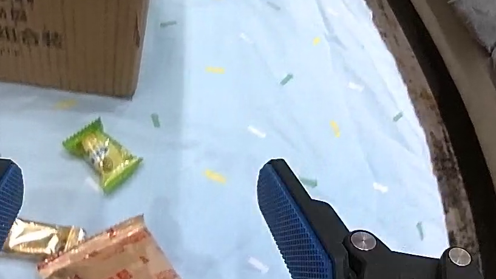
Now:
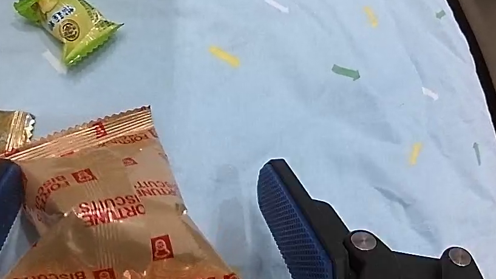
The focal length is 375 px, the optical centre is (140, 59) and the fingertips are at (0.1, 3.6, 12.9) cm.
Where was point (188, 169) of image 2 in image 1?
[186, 261]
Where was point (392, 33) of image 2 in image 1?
[352, 140]
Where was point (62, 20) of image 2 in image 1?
[101, 157]
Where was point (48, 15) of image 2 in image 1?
[90, 153]
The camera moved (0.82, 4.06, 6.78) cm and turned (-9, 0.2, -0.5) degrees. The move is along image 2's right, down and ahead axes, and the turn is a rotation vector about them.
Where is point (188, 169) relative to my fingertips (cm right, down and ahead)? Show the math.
Match in image 1: (186, 261)
Lens distortion: too large to triangulate
Depth ≈ 13.9 cm
Right of the camera = (x - centre x) × depth / focal length = (188 - 140) × 13.9 / 375 = 1.8 cm
Down from the camera = (y - centre y) × depth / focal length = (169 - 59) × 13.9 / 375 = 4.1 cm
From the fingertips = (right, down, depth) - fingertips = (1.8, 4.1, 13.9) - (0.1, 3.6, 12.9) = (1.7, 0.5, 1.0) cm
Between the fingers? maybe
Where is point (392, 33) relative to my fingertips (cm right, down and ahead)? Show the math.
Match in image 1: (352, 140)
Lens distortion: too large to triangulate
Depth ≈ 19.1 cm
Right of the camera ≈ 15.4 cm
Down from the camera ≈ -1.6 cm
From the fingertips = (right, down, depth) - fingertips = (15.4, -1.6, 19.1) - (0.1, 3.6, 12.9) = (15.3, -5.2, 6.2) cm
Between the fingers? no
